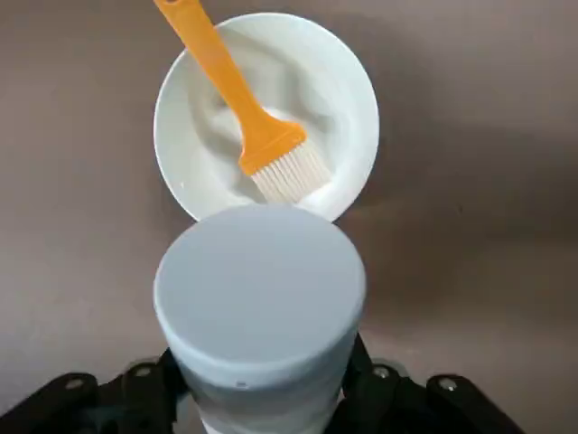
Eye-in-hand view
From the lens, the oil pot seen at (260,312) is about nine centimetres away.
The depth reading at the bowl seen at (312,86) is twenty centimetres.
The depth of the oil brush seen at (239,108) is nineteen centimetres.
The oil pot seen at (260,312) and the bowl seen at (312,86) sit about fifteen centimetres from each other.
